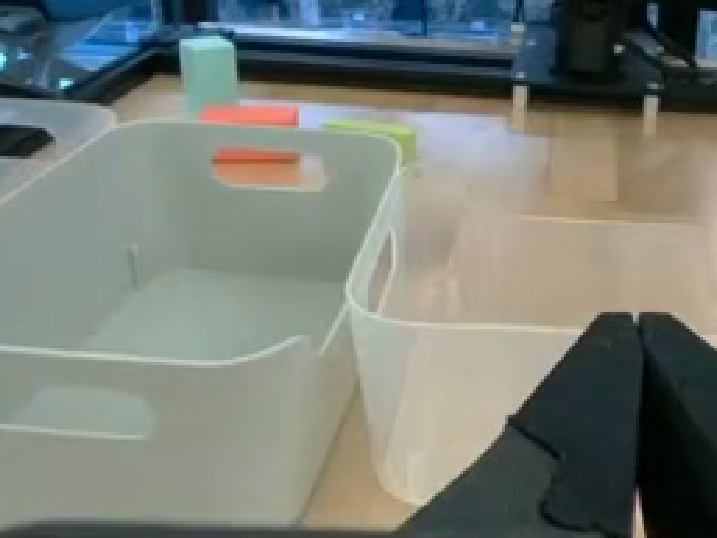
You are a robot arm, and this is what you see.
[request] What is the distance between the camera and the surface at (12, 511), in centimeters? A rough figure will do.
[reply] 34 centimetres
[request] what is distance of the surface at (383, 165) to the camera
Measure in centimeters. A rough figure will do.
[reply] 44 centimetres
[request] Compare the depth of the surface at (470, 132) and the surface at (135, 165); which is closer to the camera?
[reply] The surface at (135, 165)
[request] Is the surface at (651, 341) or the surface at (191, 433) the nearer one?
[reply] The surface at (651, 341)
